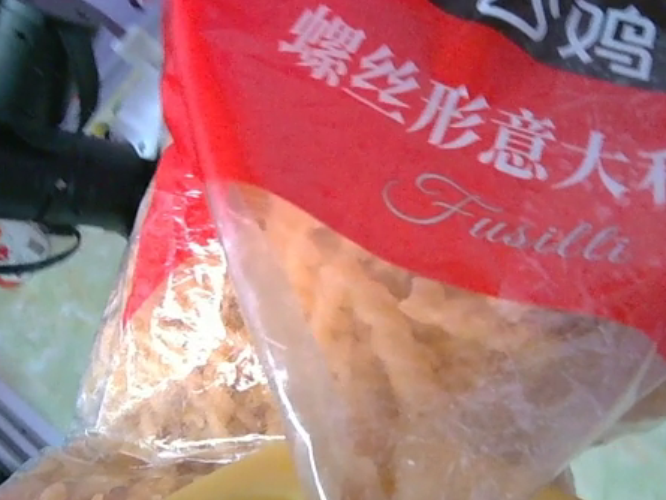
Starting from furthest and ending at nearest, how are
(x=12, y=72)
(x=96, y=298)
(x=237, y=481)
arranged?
(x=96, y=298), (x=12, y=72), (x=237, y=481)

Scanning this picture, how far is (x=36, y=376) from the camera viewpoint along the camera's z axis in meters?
0.550

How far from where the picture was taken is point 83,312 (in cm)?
56.7

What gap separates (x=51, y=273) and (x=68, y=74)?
0.370 metres

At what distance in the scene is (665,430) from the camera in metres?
0.391

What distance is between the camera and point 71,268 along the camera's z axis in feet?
1.949

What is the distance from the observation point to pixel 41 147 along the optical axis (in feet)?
1.005

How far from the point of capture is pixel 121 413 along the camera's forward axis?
0.349 feet

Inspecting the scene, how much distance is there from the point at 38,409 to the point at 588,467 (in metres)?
0.462

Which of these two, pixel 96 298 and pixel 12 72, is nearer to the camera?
pixel 12 72

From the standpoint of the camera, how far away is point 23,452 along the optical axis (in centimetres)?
51.8

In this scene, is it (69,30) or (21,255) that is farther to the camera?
(21,255)

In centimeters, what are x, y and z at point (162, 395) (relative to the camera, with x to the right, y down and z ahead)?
(-3.0, 2.5, 10.3)

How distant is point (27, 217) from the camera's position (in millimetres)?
321

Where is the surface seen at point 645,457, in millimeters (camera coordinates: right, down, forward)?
(211, 140, 388)

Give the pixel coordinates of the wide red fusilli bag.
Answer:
[469,141]

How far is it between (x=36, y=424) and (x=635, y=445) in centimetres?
48.9

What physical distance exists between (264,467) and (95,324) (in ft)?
1.720
